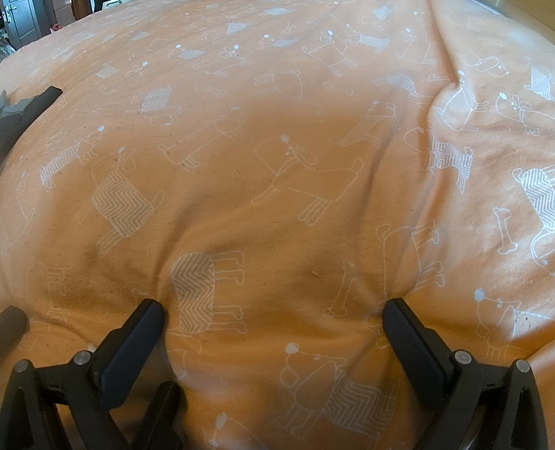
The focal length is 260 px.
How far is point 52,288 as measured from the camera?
83 millimetres

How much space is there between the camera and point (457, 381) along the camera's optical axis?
0.151 feet

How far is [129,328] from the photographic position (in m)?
0.063

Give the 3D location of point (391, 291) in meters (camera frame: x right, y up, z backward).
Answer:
(0.045, -0.026, -0.092)

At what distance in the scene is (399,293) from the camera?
92mm

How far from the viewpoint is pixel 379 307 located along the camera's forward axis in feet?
0.296

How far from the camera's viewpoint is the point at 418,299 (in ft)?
0.297

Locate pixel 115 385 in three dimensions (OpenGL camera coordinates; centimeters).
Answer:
(-4.1, -4.0, -4.6)

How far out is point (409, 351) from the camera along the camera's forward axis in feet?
0.228

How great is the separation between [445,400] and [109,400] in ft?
0.283

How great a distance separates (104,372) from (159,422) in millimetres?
26

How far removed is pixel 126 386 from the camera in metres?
0.050

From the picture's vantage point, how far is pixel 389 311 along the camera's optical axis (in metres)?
0.085

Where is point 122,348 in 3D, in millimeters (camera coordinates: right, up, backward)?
(-42, -33, -55)
